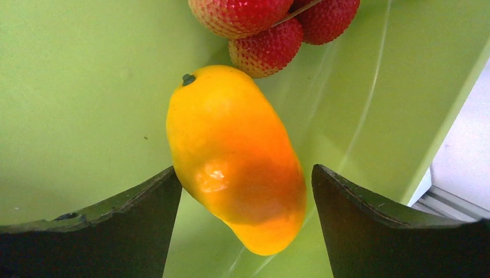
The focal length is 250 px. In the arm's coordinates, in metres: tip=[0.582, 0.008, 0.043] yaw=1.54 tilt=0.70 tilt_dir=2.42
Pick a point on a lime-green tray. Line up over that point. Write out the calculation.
Lime-green tray: pixel (368, 94)
Spot straight below the gripper: (246, 168)
Offset right in the picture ≈ 0.075 m
Offset up in the picture ≈ 0.041 m
Picture right, in the arm's axes = (cos(yaw), sin(yaw)) = (cos(1.54), sin(1.54)) = (0.031, 1.000)
Picture up, in the arm's axes = (-sin(yaw), cos(yaw)) = (-1.000, 0.031)
Move = offset right · picture right + offset up · picture up = 0.075 · (0.031, 1.000) + 0.041 · (-1.000, 0.031) = (-0.039, 0.076) m
Target = tip + move = (0.582, 0.008) + (-0.039, 0.076) = (0.543, 0.084) m
Length of the move = √((-0.039)² + 0.076²) = 0.085 m
Already lined up (within 0.02 m)? 0.085 ≥ 0.02, so no
